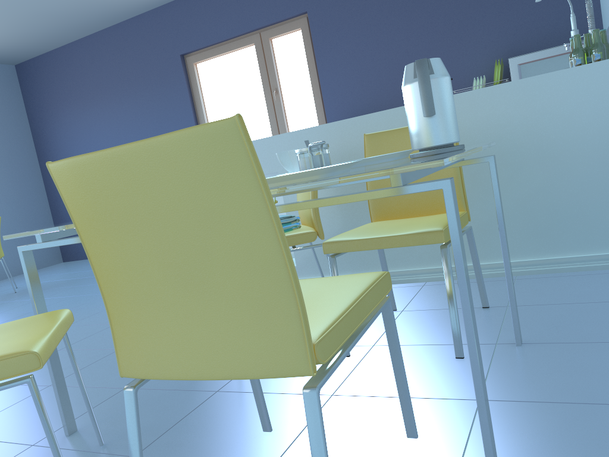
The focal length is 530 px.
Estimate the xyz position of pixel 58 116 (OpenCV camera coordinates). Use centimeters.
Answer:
(-295, -134, 632)

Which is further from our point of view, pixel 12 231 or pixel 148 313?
pixel 12 231

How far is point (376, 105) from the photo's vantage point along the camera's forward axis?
4615 millimetres

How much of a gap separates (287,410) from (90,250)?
0.77 m

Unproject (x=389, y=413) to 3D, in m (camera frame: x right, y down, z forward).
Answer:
(0.20, 0.45, 1.27)

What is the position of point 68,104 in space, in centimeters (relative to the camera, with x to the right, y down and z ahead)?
(-279, -146, 621)

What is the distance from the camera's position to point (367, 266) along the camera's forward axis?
8.35ft

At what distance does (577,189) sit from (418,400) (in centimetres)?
126

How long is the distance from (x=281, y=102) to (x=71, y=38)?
2.67 metres

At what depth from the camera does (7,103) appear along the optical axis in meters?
6.34

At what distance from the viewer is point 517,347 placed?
152 cm

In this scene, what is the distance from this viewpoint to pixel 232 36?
5105 mm

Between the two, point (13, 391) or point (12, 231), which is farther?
point (12, 231)

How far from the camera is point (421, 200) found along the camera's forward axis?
1.88 meters

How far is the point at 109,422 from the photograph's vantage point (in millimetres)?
1533

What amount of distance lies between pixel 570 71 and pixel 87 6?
4585 millimetres

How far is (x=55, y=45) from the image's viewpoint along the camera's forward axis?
19.8 ft

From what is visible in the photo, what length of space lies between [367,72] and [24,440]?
389 cm

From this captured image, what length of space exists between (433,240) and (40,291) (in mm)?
1106

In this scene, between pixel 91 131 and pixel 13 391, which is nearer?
pixel 13 391

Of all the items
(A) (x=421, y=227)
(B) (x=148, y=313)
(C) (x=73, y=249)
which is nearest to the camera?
(B) (x=148, y=313)

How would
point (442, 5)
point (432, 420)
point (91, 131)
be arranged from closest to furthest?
point (432, 420) → point (442, 5) → point (91, 131)

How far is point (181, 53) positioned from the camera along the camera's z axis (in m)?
5.39
